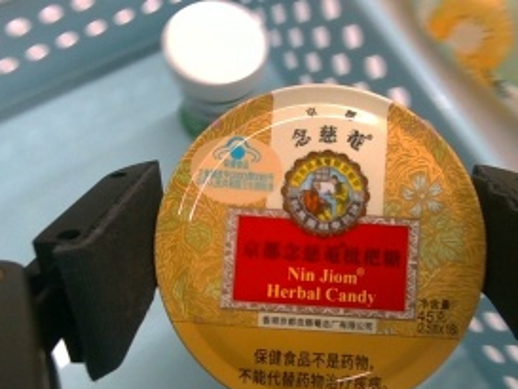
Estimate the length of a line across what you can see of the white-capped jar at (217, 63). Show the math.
True size ≈ 3.9 cm
Opposite edges: (173, 76), (268, 49)
Apparent size = √((268 - 173)² + (76 - 49)²) = 99 px
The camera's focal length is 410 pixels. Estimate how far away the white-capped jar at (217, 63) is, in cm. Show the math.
Depth = focal length × true size / apparent size = 410 × 3.9 / 99 = 16.2 cm
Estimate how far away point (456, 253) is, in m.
0.08
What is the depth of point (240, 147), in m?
0.08
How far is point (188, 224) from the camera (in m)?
0.08
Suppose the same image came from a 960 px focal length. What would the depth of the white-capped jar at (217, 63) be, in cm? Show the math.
Depth = focal length × true size / apparent size = 960 × 3.9 / 99 = 37.8 cm
